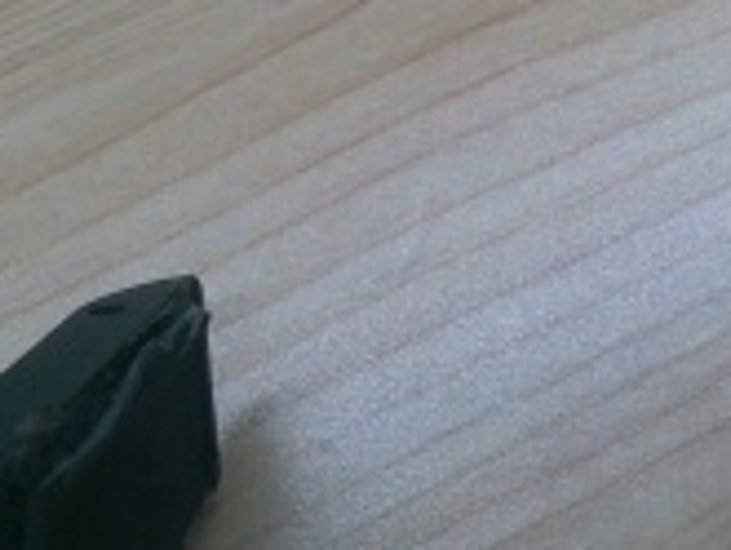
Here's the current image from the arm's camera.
Q1. Which is more close to camera, the surface at (343, 388) or the surface at (188, 343)?
A1. surface at (188, 343)

Q2. Let me check the distance from the surface at (312, 99) to the surface at (551, 223). Give it in inches.
A2. 1.5

Q3. Compute the depth of the surface at (86, 370) in camera coordinates. Give it in inches.
A3. 3.0

Q4. Looking at this photo, what's the depth of the surface at (179, 521) in inches?
A4. 3.5

Q5. Length of the straight line joining the surface at (343, 388) and the surface at (272, 490) in inches?
A5. 0.6

Q6. I need to know which of the surface at (312, 99) and the surface at (272, 490) is farther from the camera.
A6. surface at (312, 99)

Q7. If you stretched a string from the surface at (188, 343) straight to the surface at (179, 521), how long would it be in inches?
A7. 0.6

Q8. Less than 8 inches between the lens and the surface at (551, 223)? True or false?
A8. True

